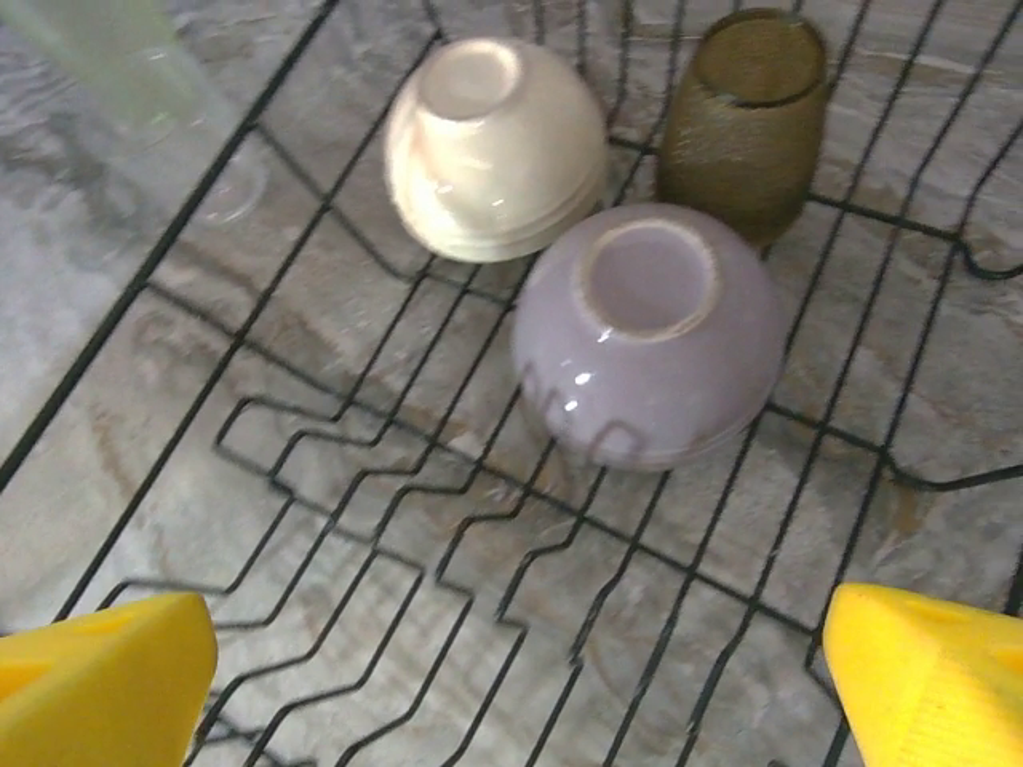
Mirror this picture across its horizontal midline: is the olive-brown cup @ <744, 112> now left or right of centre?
right
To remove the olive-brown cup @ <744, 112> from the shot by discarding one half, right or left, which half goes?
right
